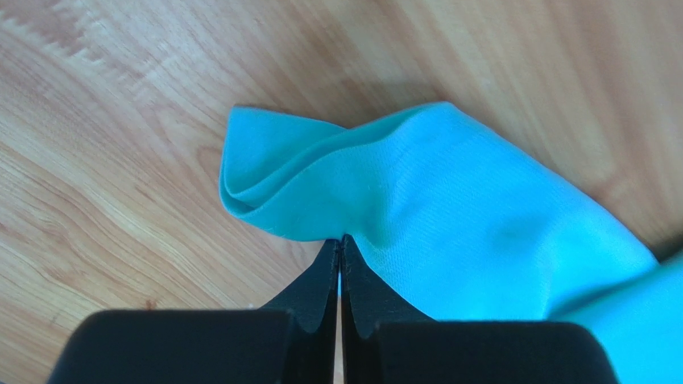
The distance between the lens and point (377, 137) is 0.141 meters.
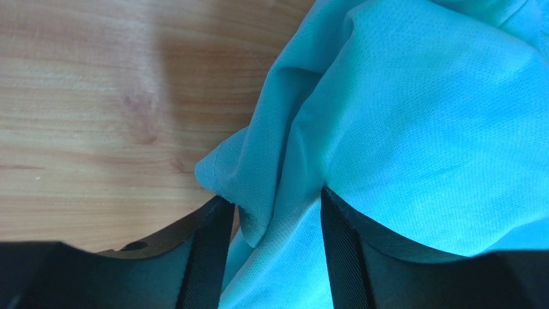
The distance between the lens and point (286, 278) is 0.150 meters.
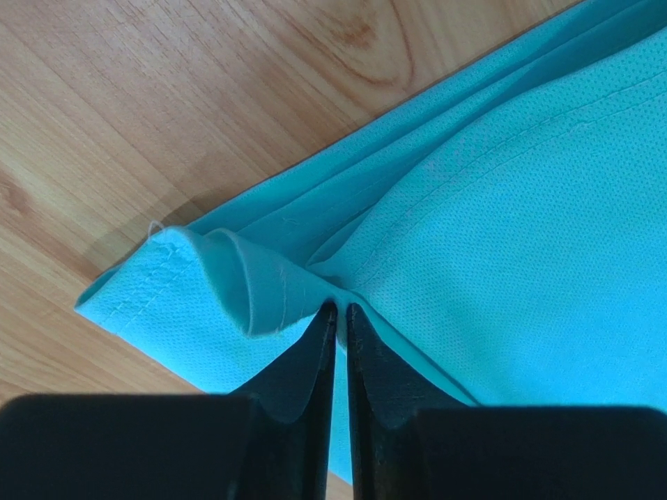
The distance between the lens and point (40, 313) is 0.170 meters.
